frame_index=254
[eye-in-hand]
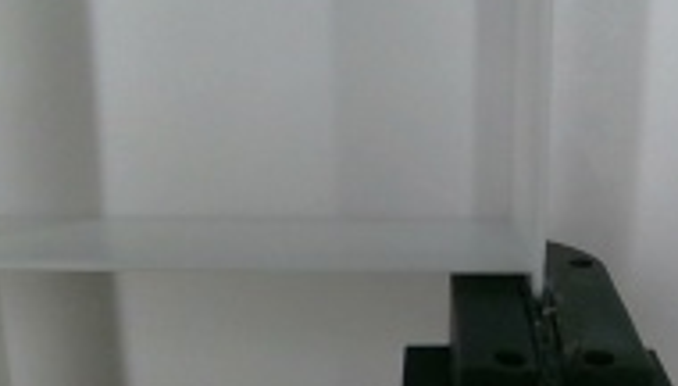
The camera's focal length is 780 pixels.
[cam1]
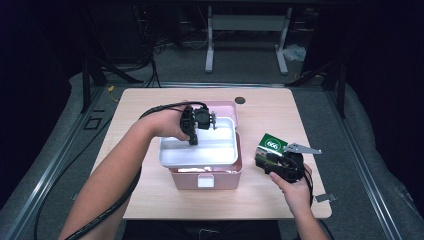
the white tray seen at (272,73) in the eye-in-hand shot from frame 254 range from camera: 17.6 cm
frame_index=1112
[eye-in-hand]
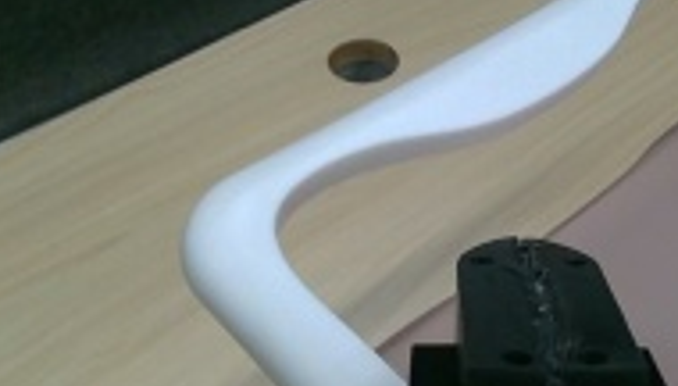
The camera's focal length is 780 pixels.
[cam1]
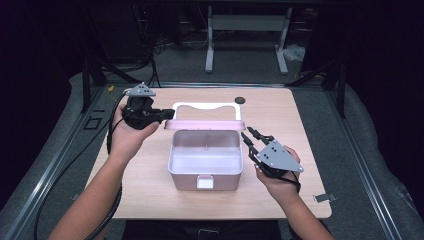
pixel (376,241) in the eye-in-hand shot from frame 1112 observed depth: 44.5 cm
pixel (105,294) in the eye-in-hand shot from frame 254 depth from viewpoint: 18.5 cm
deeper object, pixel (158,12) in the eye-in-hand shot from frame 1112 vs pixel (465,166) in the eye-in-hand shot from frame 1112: pixel (158,12) in the eye-in-hand shot from frame 1112
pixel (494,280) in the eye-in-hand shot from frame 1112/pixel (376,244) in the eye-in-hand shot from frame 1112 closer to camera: pixel (494,280) in the eye-in-hand shot from frame 1112
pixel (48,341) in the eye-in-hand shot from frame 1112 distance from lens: 41.3 cm
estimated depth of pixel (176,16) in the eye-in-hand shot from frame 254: 17.9 cm
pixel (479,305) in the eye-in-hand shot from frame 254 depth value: 10.4 cm
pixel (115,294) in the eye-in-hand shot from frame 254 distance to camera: 18.4 cm
